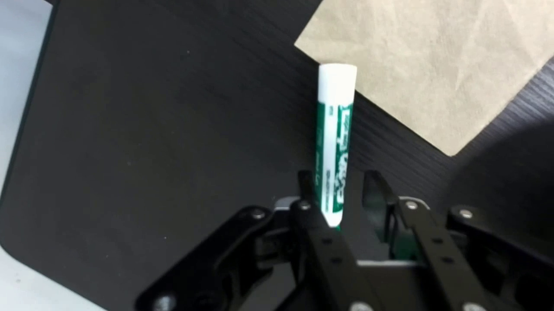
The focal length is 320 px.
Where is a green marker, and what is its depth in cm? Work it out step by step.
Pixel: (335, 146)
Opposite edges: (316, 143), (349, 146)
Apparent size = sqrt((349 - 316)**2 + (146 - 143)**2) = 33 px
Physical size ~ 1.7 cm
Depth = focal length * physical size / apparent size = 320 * 1.7 / 33 = 16.5 cm
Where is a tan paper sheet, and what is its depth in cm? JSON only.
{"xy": [432, 73], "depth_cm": 15.9}
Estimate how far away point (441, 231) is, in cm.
10.2
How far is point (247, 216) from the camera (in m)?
0.12
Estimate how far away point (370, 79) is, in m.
0.16
